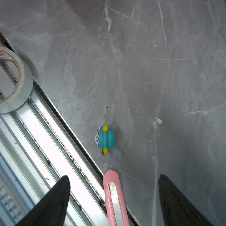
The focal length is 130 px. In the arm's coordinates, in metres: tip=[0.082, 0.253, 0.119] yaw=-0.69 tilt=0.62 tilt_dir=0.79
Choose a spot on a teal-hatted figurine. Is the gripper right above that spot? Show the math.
Teal-hatted figurine: pixel (106, 139)
Going straight down, the gripper lands at: (110, 155)
Gap right in the picture ≈ -0.008 m
Gap up in the picture ≈ 0.026 m
Picture right, in the arm's axes = (cos(yaw), sin(yaw)) = (cos(-0.69), sin(-0.69)) = (0.771, -0.637)
Picture up, in the arm's axes = (-sin(yaw), cos(yaw)) = (0.637, 0.771)
Move = gap right × picture right + gap up × picture up = -0.008 × (0.771, -0.637) + 0.026 × (0.637, 0.771) = (0.010, 0.025) m
Goal = tip + move = (0.082, 0.253) + (0.010, 0.025) = (0.092, 0.278) m
Length of the move = √(0.010² + 0.025²) = 0.027 m
Lined up (within 0.02 m)? 0.027 ≥ 0.02, so no
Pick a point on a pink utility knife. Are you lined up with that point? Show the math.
Pink utility knife: pixel (114, 197)
Going straight down, the gripper lands at: (110, 155)
Gap right in the picture ≈ 0.006 m
Gap up in the picture ≈ -0.056 m
Picture right, in the arm's axes = (cos(yaw), sin(yaw)) = (cos(-0.69), sin(-0.69)) = (0.771, -0.637)
Picture up, in the arm's axes = (-sin(yaw), cos(yaw)) = (0.637, 0.771)
Move = gap right × picture right + gap up × picture up = 0.006 × (0.771, -0.637) + (-0.056) × (0.637, 0.771) = (-0.031, -0.047) m
Goal = tip + move = (0.082, 0.253) + (-0.031, -0.047) = (0.051, 0.206) m
Length of the move = √((-0.031)² + (-0.047)²) = 0.056 m
Lined up (within 0.02 m)? 0.056 ≥ 0.02, so no
